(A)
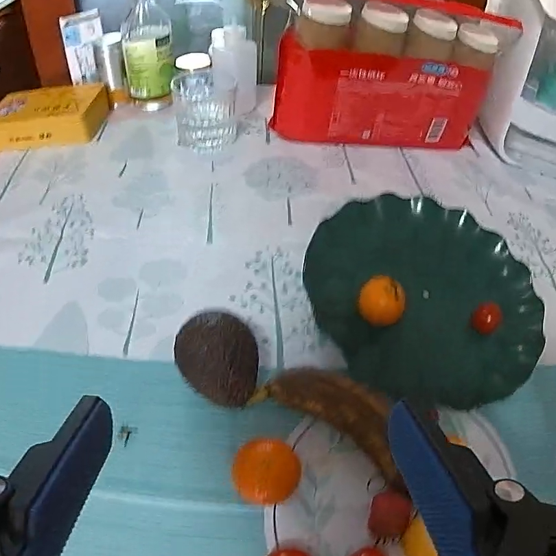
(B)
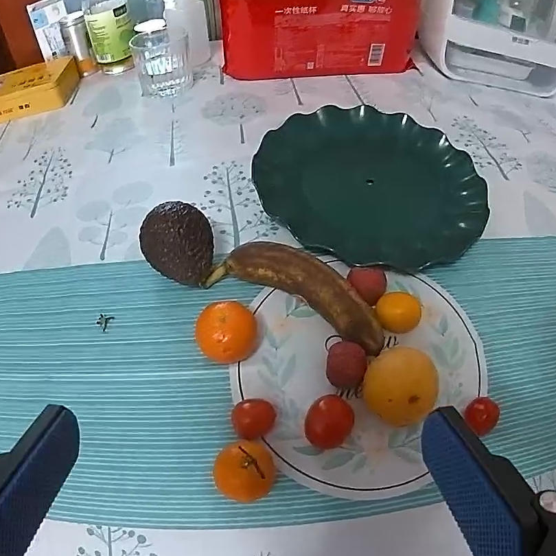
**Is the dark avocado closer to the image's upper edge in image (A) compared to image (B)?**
no

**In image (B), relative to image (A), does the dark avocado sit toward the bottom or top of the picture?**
top

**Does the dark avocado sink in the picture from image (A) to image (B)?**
no

